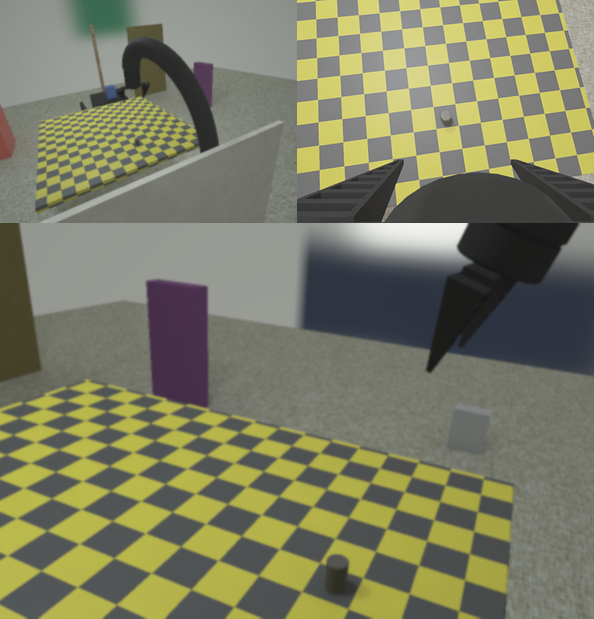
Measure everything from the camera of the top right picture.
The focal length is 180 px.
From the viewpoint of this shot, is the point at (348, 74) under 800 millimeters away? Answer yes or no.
yes
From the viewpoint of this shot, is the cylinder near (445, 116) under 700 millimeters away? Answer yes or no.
yes
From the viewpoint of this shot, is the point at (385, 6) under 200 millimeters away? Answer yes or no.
no
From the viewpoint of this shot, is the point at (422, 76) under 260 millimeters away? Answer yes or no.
no
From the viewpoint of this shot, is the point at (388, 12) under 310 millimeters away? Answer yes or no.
no
